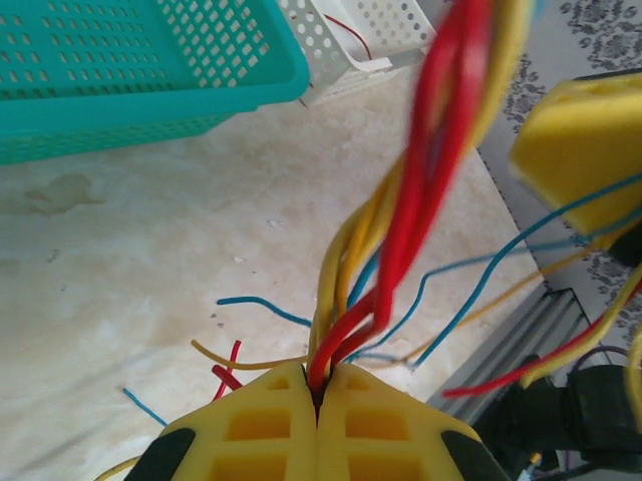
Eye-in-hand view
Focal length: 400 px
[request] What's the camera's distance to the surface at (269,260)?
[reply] 337 mm.
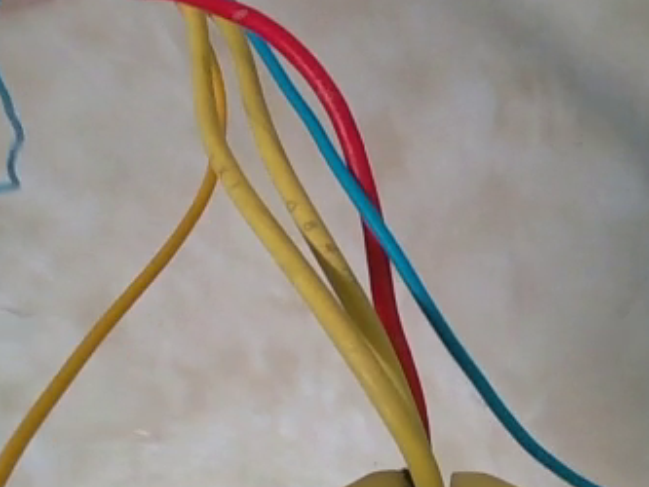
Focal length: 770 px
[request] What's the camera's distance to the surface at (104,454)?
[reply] 257 mm.
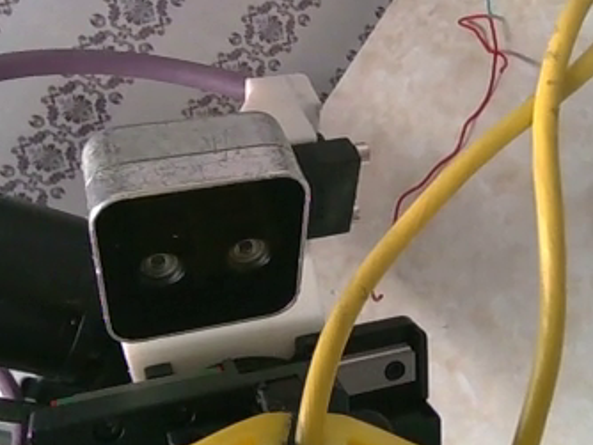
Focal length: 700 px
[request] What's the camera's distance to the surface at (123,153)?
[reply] 135 mm.
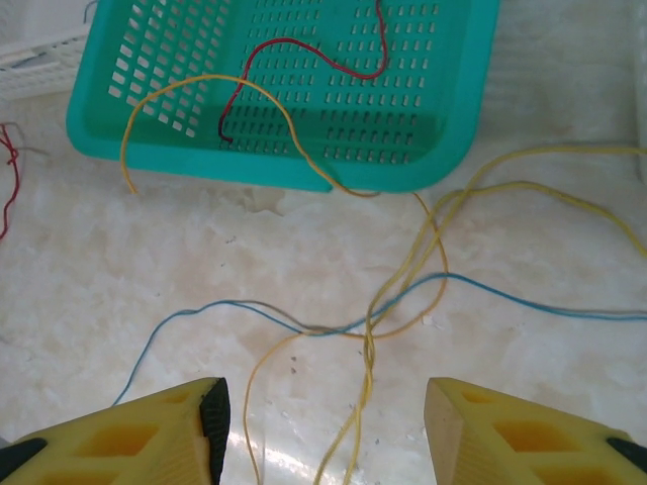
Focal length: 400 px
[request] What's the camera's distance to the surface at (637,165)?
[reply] 243 mm.
